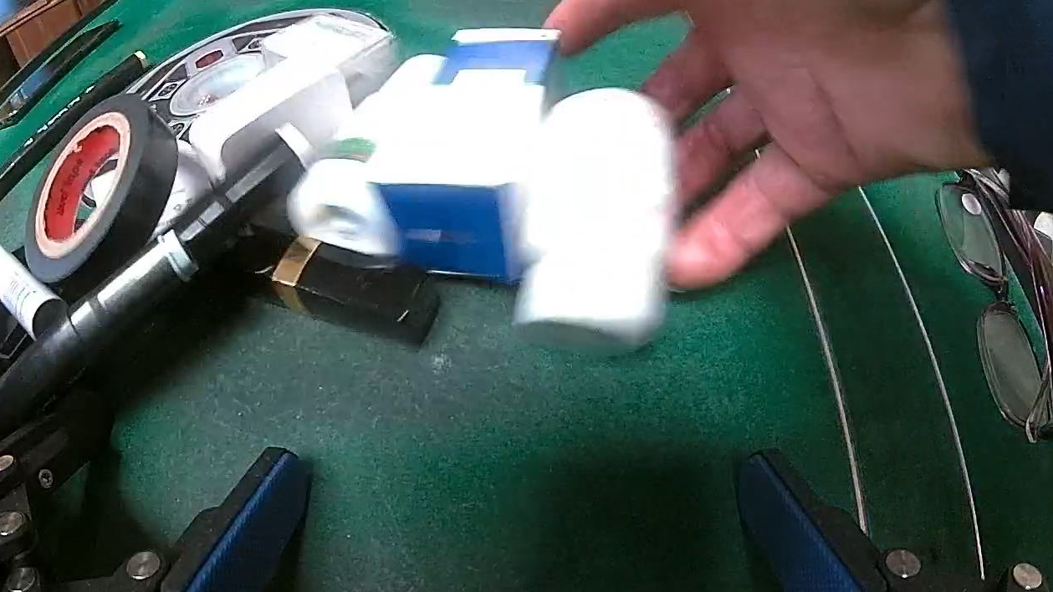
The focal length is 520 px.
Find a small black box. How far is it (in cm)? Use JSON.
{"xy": [358, 288], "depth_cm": 12.6}
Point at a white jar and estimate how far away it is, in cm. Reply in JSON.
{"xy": [600, 224], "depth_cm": 11.5}
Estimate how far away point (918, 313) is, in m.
0.141
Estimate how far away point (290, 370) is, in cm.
13.0
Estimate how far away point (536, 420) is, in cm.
12.3
